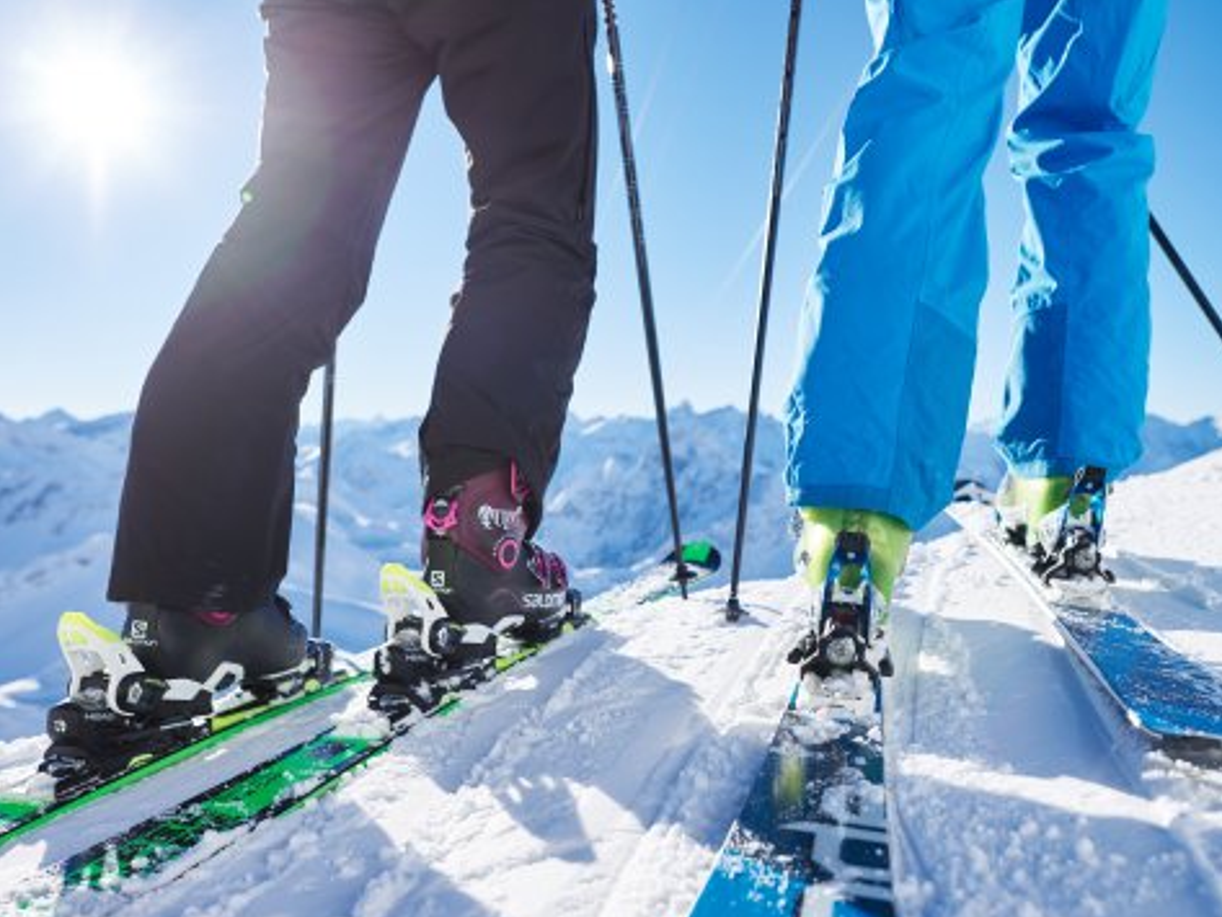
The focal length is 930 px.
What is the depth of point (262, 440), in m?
1.216
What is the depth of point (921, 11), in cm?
124.6
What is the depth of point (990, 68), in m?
1.278
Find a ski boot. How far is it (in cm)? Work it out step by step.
Position in the image: (166, 683)
Edges: (47, 729), (303, 631)
Apparent span = sqrt((303 - 47)^2 + (729 - 631)^2) = 274 px
True span ≈ 34.2 cm
Depth = focal length * true span / apparent span = 930 * 34.2 / 274 = 116.1 cm
